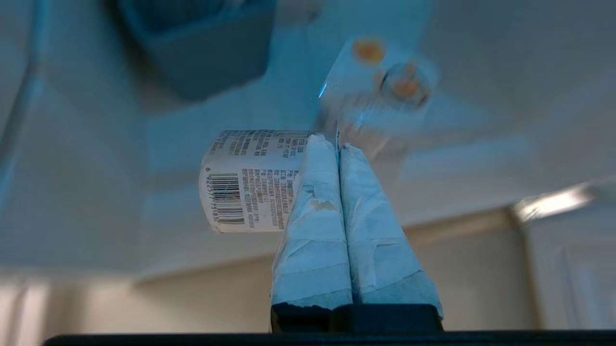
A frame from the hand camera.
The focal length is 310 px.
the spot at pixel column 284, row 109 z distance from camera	241 mm
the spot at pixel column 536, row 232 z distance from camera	259 mm
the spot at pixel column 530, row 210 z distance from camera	268 mm
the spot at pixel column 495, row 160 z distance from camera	247 mm
